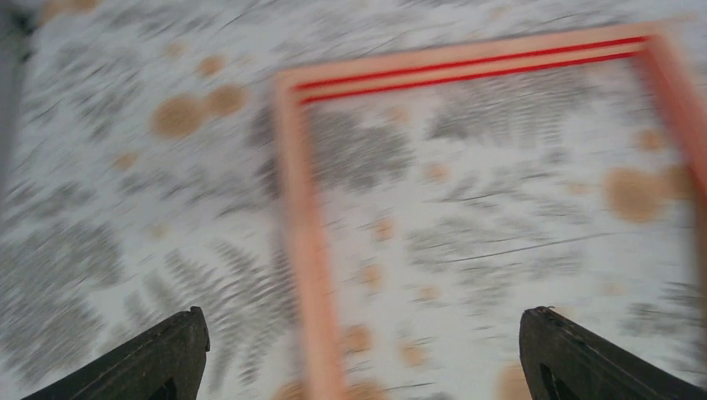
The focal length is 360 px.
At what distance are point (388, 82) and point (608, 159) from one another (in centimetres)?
18.8

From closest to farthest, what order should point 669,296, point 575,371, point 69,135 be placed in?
point 575,371 → point 669,296 → point 69,135

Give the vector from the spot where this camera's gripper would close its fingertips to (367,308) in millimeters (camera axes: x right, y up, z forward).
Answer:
(6, -40, 151)

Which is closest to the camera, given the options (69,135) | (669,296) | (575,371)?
(575,371)

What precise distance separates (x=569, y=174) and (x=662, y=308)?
0.112 m

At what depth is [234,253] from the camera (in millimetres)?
256

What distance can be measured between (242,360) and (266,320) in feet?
0.094

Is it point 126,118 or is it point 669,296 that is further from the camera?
point 126,118

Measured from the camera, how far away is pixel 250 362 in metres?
0.233

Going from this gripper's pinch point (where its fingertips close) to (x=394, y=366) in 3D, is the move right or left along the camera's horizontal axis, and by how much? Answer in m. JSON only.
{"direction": "right", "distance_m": 0.024}

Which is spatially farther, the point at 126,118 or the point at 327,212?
the point at 126,118

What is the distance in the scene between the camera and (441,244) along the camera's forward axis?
26.2 centimetres

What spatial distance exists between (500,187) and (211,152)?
22.6 cm

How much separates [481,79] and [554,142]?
0.080 meters

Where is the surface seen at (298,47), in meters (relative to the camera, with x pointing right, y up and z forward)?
(-0.050, 0.134, 0.316)

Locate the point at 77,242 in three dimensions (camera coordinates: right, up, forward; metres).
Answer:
(-0.198, -0.031, 0.255)

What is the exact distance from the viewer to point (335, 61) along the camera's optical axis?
1.022ft

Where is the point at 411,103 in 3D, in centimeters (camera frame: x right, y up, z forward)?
(4.7, 7.9, 30.0)

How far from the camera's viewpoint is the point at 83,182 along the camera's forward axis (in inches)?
10.62

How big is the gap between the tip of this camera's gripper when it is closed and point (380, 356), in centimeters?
15.8

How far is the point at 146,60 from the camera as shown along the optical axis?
0.308 meters

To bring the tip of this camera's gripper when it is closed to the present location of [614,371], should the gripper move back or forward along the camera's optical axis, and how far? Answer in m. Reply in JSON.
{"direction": "back", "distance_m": 0.035}

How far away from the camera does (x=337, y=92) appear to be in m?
0.297

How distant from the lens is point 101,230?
0.848ft

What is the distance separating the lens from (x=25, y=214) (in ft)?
0.855

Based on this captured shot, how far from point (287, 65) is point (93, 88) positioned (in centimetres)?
16.1

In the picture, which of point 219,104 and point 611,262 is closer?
point 611,262
